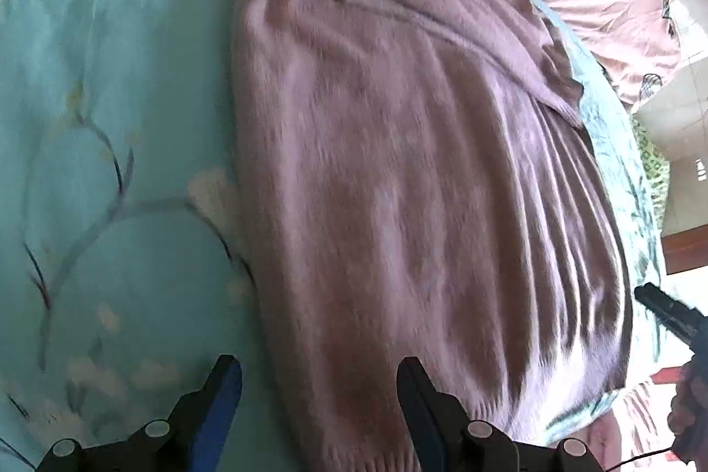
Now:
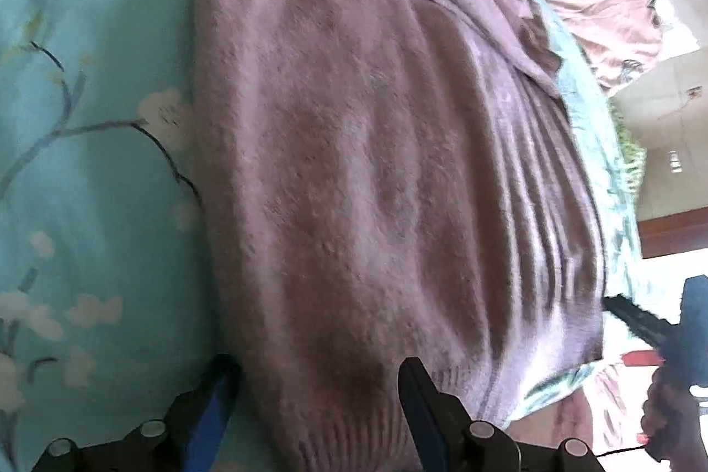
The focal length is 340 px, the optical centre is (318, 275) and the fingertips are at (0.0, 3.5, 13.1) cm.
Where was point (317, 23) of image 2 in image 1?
[347, 86]
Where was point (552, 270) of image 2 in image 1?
[572, 309]
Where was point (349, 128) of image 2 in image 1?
[381, 198]
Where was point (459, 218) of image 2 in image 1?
[482, 276]
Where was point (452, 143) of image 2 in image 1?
[476, 200]
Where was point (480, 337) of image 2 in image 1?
[499, 382]
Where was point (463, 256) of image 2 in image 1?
[485, 311]
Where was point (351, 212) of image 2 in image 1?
[384, 282]
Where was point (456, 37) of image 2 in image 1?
[479, 81]
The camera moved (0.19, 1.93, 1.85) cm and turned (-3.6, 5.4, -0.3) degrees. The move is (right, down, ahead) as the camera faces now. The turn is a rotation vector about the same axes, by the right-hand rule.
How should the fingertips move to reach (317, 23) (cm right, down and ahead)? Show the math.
In image 1: (347, 86)
Lens distortion: too large to triangulate
Depth ≈ 15.1 cm
Right of the camera ≈ -0.1 cm
Down from the camera ≈ -14.0 cm
From the fingertips = (right, down, depth) − fingertips = (-0.1, -14.0, 15.1) − (0.0, 3.5, 13.1) = (-0.1, -17.5, 2.0) cm
Between the fingers? no
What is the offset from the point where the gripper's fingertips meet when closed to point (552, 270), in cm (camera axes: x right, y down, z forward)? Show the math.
In image 1: (572, 309)
Lens distortion: too large to triangulate
Depth ≈ 25.2 cm
Right of the camera ≈ 20.8 cm
Down from the camera ≈ -0.4 cm
From the fingertips = (right, down, depth) − fingertips = (20.8, -0.4, 25.2) − (0.0, 3.5, 13.1) = (20.8, -3.9, 12.1) cm
Between the fingers? no
